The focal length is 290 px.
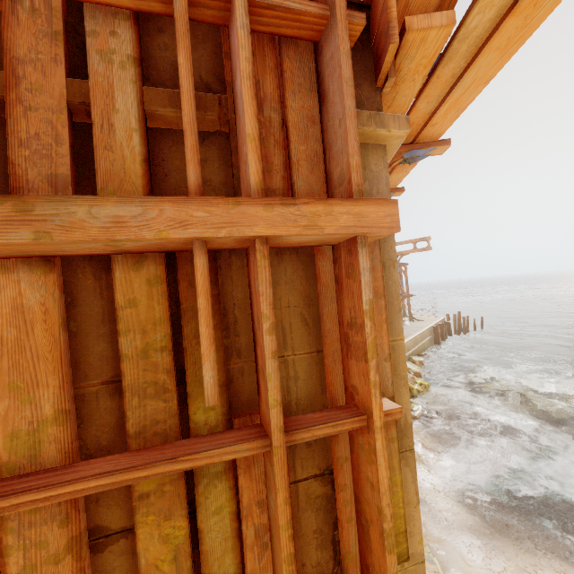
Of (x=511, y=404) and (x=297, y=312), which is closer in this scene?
(x=297, y=312)

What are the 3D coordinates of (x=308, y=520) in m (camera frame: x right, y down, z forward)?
(0.10, 1.15, 1.42)

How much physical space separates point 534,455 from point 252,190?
11934 millimetres

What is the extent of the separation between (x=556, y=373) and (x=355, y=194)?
21.7 meters

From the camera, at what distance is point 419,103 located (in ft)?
6.40

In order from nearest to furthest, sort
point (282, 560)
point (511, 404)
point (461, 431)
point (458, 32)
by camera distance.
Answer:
point (282, 560)
point (458, 32)
point (461, 431)
point (511, 404)

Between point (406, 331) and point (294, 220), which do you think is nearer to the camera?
point (294, 220)

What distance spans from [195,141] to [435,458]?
9.80 meters

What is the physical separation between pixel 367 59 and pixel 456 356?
24.1 metres

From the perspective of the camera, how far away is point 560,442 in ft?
29.6

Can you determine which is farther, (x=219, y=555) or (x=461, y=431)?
(x=461, y=431)

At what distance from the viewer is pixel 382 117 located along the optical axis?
1.51 m

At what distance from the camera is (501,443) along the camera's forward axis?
918 cm

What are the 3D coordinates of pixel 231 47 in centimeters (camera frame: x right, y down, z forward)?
(-23, -102, 122)

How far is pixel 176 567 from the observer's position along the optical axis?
1.14 metres

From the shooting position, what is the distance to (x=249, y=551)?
4.02 ft

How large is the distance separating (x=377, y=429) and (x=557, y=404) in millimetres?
15017

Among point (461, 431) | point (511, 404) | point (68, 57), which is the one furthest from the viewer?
point (511, 404)

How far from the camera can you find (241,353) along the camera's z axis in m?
1.36

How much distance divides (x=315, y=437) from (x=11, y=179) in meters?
1.49

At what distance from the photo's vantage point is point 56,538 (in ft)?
3.41

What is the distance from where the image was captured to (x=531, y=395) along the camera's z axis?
39.5 ft

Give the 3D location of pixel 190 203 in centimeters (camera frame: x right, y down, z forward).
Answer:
(-32, -28, 94)
